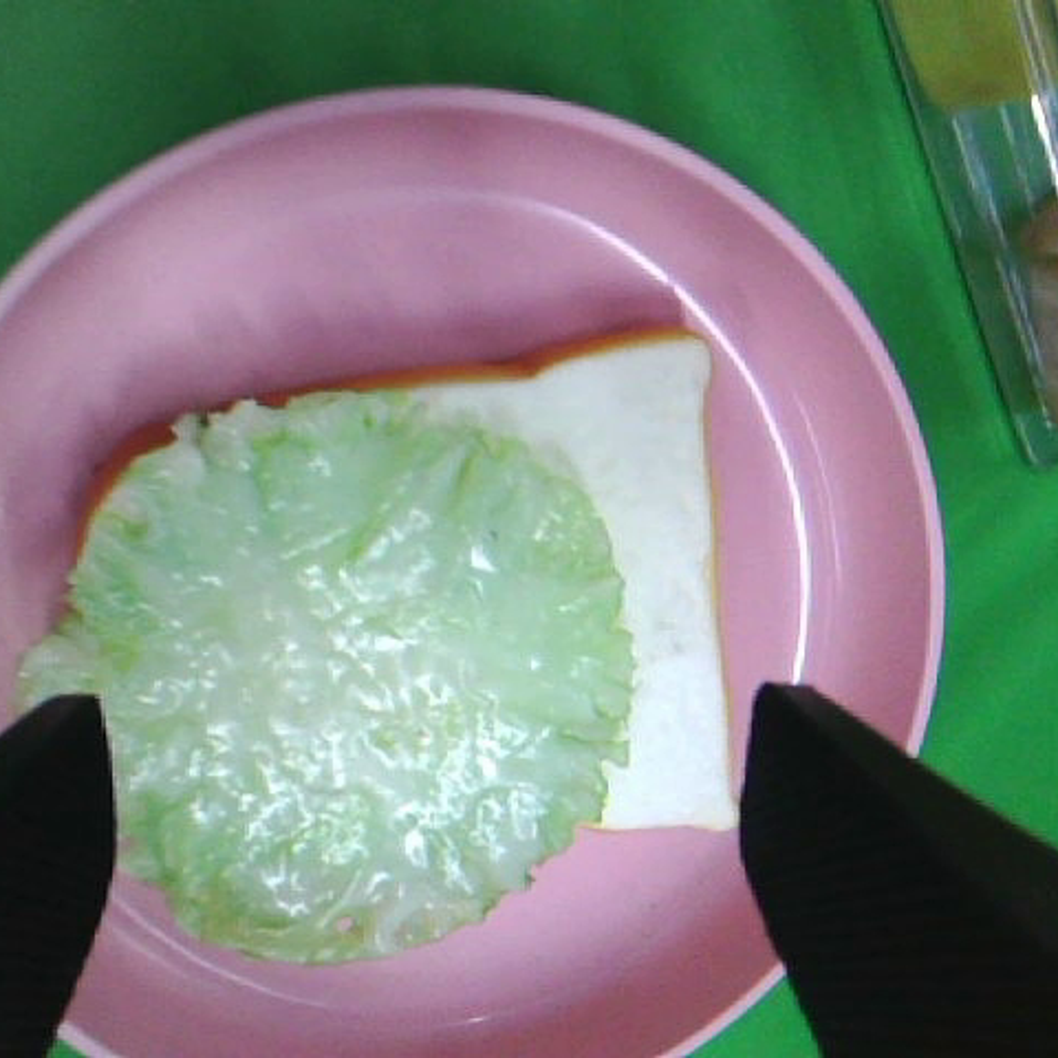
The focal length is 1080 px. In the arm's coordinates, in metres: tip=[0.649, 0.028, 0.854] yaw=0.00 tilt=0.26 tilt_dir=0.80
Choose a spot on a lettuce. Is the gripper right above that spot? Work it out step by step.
Lettuce: at (355, 682)
Where the gripper would land: (334, 568)
Offset right in the image ≈ 0.005 m
Offset up in the image ≈ -0.024 m
Image right, in the arm's axes = (cos(yaw), sin(yaw)) = (cos(0.00), sin(0.00)) = (1.000, 0.000)
Image up, in the arm's axes = (-sin(yaw), cos(yaw)) = (0.000, 1.000)
Move = offset right × image right + offset up × image up = 0.005 × (1.000, 0.000) + (-0.024) × (0.000, 1.000) = (0.005, -0.024) m
Goal = tip + move = (0.649, 0.028) + (0.005, -0.024) = (0.654, 0.004) m
Distance to move = √(0.005² + (-0.024)²) = 0.025 m
Lined up (within 0.02 m)? 0.025 ≥ 0.02, so no
